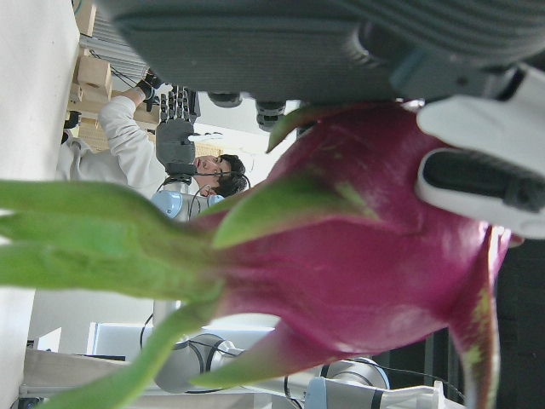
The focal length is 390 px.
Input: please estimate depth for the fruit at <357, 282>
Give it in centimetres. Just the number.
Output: 11.0
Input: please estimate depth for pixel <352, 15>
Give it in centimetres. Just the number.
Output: 7.1
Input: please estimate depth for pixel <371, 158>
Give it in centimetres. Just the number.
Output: 10.6
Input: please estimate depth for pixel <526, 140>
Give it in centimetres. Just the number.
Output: 7.9
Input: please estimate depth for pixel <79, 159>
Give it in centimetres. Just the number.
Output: 153.4
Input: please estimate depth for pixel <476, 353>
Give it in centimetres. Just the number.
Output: 12.2
